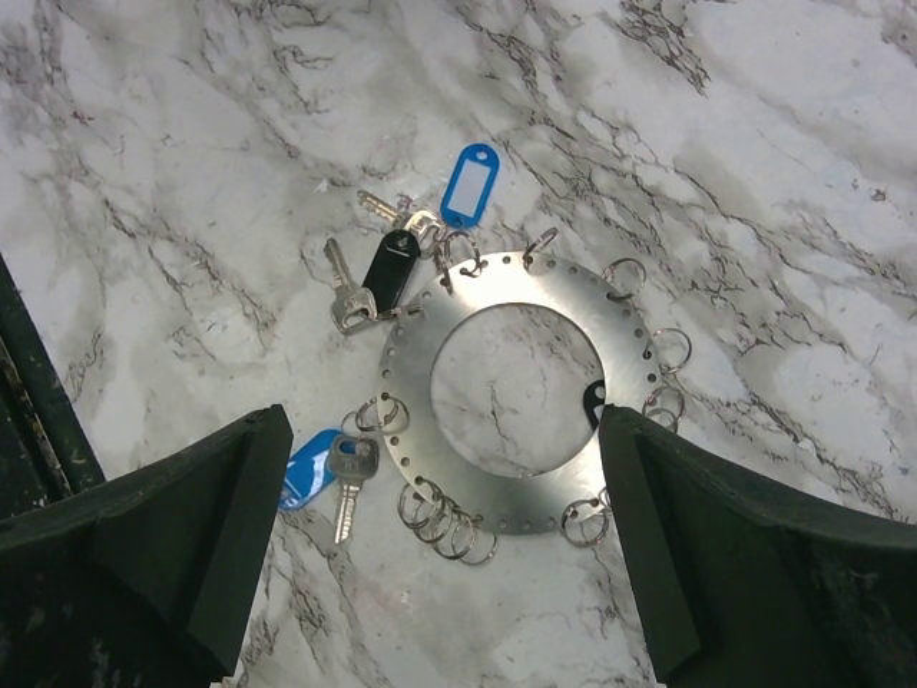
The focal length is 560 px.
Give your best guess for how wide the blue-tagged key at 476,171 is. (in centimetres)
~2.2cm
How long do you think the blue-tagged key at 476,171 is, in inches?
~1.9in
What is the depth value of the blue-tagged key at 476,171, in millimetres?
~299mm
